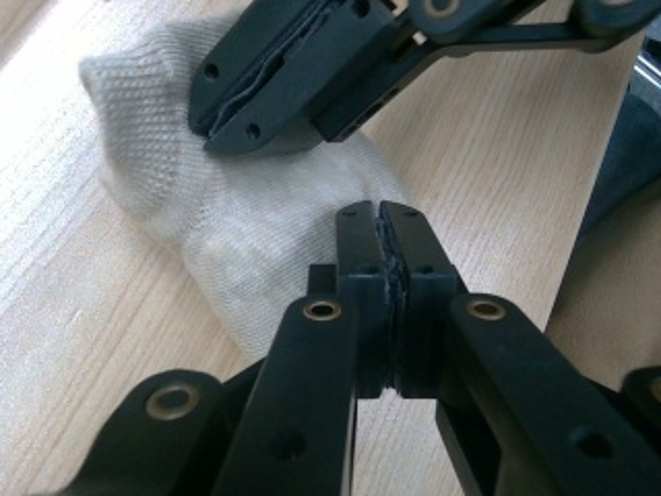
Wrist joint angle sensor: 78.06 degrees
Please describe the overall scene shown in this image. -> A pale knitted fabric item lies on a light wooden surface. Two black mechanical grippers are positioned at it, one extending from the bottom of the view and the other from the top. The edge of the surface is visible on the right.
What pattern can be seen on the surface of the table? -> A light wood grain
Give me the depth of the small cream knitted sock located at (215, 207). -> 9.3cm
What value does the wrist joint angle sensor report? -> The wrist joint angle sensor reports 78.06 degrees.
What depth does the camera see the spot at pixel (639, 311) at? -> 16.4cm
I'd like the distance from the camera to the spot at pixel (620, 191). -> 21.5cm
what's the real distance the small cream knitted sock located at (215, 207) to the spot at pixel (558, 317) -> 14.3cm
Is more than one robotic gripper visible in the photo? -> Yes, two black grippers are visible.
